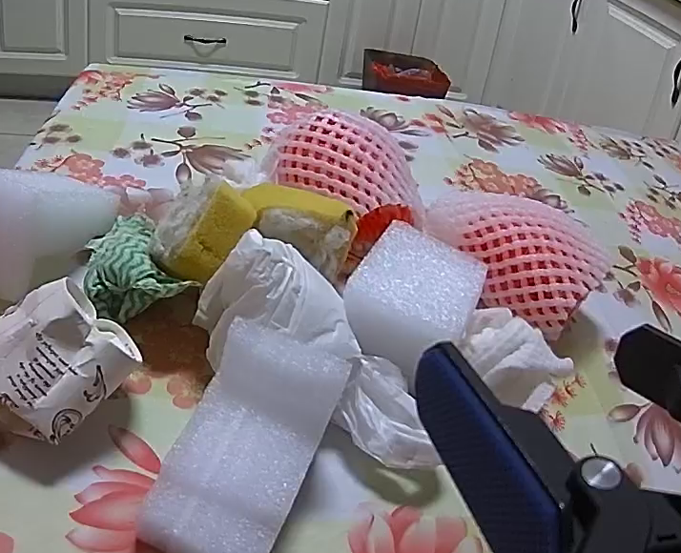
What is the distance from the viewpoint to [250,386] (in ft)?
0.756

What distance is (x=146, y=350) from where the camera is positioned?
28.8cm

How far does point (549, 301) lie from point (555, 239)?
3.8 centimetres

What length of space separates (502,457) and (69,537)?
0.620 ft

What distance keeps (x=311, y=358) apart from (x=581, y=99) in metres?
1.416

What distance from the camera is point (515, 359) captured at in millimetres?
280

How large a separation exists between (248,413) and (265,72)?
1691 millimetres

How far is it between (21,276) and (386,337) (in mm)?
190

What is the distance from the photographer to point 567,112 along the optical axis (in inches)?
58.15

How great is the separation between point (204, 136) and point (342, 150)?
0.158 m

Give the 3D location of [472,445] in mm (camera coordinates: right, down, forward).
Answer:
(25, 30, 101)

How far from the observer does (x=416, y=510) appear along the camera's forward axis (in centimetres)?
25.5

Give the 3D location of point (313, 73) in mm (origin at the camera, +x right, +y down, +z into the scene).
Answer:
(-70, -635, 1791)

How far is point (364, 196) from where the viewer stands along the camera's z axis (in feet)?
1.172

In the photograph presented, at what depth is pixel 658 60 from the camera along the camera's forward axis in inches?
43.26

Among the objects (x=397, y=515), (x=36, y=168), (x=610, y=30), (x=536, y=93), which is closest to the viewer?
(x=397, y=515)

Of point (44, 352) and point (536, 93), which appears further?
point (536, 93)

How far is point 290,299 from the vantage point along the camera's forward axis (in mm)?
253

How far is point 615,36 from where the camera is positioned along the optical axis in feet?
4.046

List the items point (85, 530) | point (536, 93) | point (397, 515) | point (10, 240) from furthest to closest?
point (536, 93)
point (10, 240)
point (397, 515)
point (85, 530)

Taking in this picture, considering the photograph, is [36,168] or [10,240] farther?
[36,168]

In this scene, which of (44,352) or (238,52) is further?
(238,52)

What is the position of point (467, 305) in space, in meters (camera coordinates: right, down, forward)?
(0.064, 0.016, 0.292)
